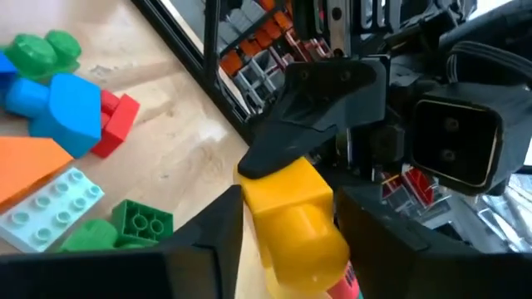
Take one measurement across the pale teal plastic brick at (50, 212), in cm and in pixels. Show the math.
Actual size ≈ 3.2 cm
Endpoints: (35, 192), (64, 231)
Size in the image = √((64 − 35)² + (231 − 192)²) = 49 px
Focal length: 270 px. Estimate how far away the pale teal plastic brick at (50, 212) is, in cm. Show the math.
Distance from the camera = focal length × actual size ÷ size in the image = 270 × 3.2 ÷ 49 = 17.6 cm
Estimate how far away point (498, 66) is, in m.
0.164
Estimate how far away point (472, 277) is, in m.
0.045
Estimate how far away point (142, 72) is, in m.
0.379
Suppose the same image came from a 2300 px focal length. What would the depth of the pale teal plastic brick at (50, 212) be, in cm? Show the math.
Distance from the camera = focal length × actual size ÷ size in the image = 2300 × 3.2 ÷ 49 = 150.2 cm
